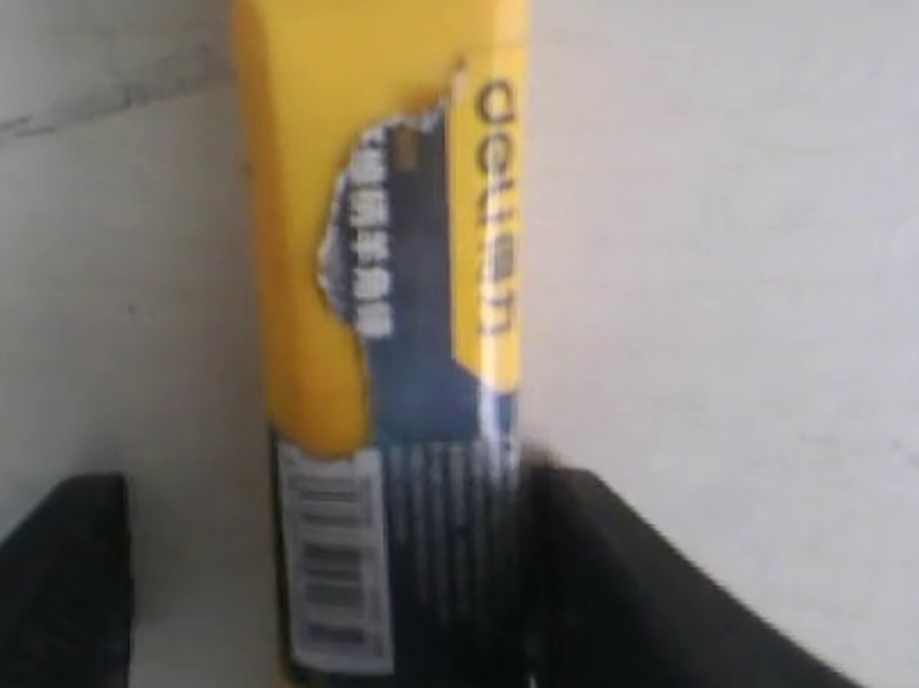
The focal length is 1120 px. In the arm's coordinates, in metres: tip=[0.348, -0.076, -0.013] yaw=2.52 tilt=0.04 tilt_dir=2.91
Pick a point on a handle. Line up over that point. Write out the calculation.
Handle: at (370, 21)
Where the gripper would land: (333, 553)
Gap right in the image ≈ 0.002 m
Gap up in the image ≈ 0.058 m
Image right, in the arm's axes = (cos(yaw), sin(yaw)) = (cos(2.52), sin(2.52)) = (-0.813, 0.582)
Image up, in the arm's axes = (-sin(yaw), cos(yaw)) = (-0.582, -0.813)
Move = gap right × image right + gap up × image up = 0.002 × (-0.813, 0.582) + 0.058 × (-0.582, -0.813) = (-0.035, -0.046) m
Goal = tip + move = (0.348, -0.076) + (-0.035, -0.046) = (0.313, -0.122) m
Length of the move = √((-0.035)² + (-0.046)²) = 0.058 m
Lined up before moving (within 0.02 m)? 0.058 ≥ 0.02, so no
